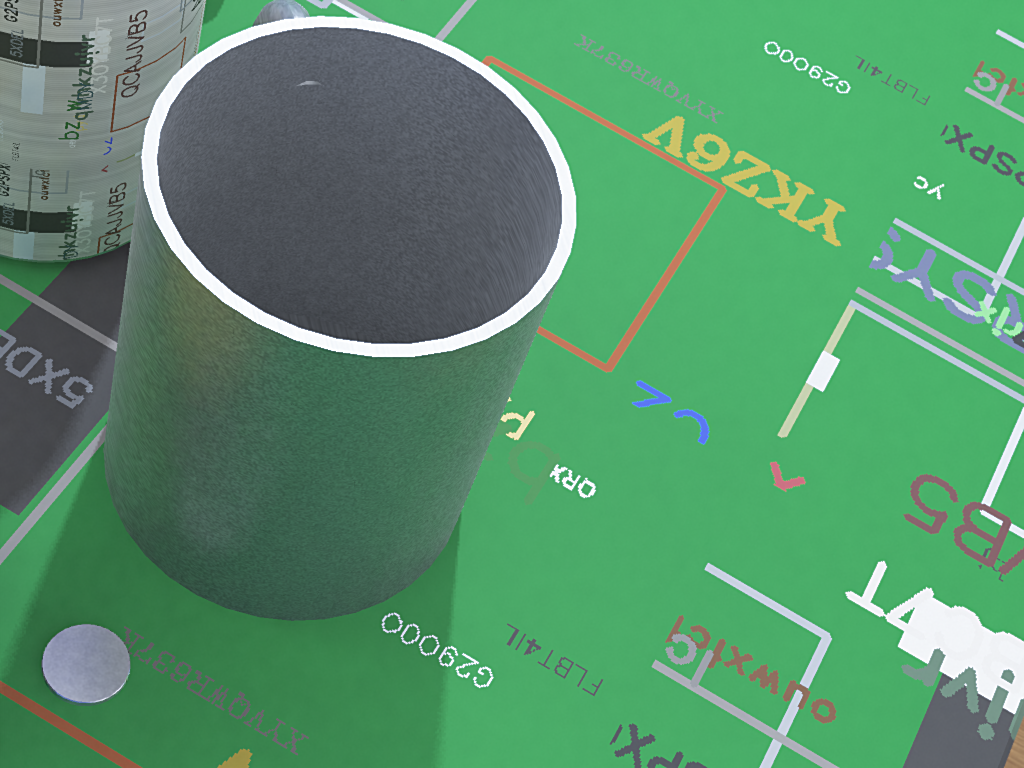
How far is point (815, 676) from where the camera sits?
499mm

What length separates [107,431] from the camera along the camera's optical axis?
1.564 feet

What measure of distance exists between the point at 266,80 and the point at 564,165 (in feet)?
0.23

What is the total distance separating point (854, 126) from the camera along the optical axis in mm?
618

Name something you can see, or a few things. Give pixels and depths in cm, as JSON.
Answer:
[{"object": "mug", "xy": [337, 241], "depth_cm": 49.4}]

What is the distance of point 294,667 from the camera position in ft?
1.53

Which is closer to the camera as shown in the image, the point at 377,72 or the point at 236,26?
the point at 377,72

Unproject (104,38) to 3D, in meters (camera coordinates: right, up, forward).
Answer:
(-0.093, 0.079, 0.448)

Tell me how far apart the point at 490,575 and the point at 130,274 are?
0.416 ft

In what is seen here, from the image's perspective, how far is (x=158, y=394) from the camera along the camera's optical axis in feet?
1.39

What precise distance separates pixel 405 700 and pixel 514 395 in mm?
97

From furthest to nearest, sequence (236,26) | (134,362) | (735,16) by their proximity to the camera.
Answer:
1. (735,16)
2. (236,26)
3. (134,362)

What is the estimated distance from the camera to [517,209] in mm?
447

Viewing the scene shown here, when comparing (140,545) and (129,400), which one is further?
(140,545)

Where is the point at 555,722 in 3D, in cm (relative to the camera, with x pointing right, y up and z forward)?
(1.0, -8.2, 47.4)

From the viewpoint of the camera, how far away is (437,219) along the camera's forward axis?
475 mm

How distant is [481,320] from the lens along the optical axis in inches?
18.81

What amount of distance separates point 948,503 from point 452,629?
0.15 metres
